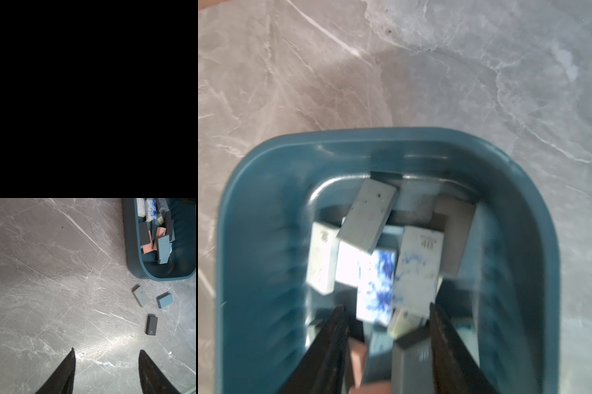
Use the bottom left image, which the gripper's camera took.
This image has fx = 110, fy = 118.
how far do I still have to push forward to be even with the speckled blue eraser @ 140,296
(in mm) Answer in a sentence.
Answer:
Moving straight along its axis, the tool tip reaches the level of the speckled blue eraser @ 140,296 after 173 mm.
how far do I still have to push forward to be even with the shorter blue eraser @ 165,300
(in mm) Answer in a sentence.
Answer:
Moving straight along its axis, the tool tip reaches the level of the shorter blue eraser @ 165,300 after 190 mm.
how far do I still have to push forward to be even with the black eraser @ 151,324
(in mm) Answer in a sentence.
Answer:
Moving straight along its axis, the tool tip reaches the level of the black eraser @ 151,324 after 153 mm.
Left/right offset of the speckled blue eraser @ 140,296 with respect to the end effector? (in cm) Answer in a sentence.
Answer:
The left/right displacement of the speckled blue eraser @ 140,296 relative to the tool tip is 7.9 cm right.
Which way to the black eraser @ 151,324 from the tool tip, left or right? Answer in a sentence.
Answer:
Aligning the TCP with the black eraser @ 151,324 requires a shift to the right.
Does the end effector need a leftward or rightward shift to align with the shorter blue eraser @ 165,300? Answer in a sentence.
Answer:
For alignment with the shorter blue eraser @ 165,300, the direction of travel is right.
